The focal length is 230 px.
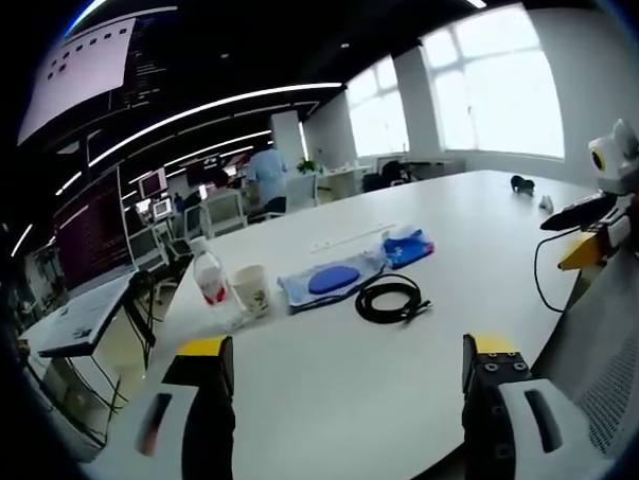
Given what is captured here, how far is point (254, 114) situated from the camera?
5.157m

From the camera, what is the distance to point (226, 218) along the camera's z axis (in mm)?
2116

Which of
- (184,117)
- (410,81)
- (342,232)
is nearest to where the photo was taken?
(342,232)

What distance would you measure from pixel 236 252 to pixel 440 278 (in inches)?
27.08

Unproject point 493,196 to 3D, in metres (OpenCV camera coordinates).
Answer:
(0.792, -0.208, 0.794)

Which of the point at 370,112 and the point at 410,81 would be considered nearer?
the point at 410,81

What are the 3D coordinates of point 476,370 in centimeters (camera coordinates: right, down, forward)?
(6.3, 5.4, 6.3)

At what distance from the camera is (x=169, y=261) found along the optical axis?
7.932 ft

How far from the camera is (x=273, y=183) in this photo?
217.4 cm

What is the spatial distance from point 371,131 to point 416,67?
178.0 centimetres

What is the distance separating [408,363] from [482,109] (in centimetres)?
288.8

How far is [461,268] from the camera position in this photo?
1.292 feet

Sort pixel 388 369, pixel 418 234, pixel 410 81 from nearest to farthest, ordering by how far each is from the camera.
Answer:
pixel 388 369
pixel 418 234
pixel 410 81

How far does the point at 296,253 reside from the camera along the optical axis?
0.666 meters

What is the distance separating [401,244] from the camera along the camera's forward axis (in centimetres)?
51.1

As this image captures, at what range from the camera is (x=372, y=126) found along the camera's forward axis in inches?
152.61

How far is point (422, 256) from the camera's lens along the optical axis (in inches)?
18.70

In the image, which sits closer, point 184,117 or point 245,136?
point 184,117

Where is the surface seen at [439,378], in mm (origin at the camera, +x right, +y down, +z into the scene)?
(137, 165, 200)

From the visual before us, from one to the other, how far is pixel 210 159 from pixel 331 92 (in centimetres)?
345.9

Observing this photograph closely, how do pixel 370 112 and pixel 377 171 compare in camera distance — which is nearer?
pixel 377 171

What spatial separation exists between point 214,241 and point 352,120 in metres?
4.395

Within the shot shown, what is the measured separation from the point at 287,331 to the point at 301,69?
4.443m
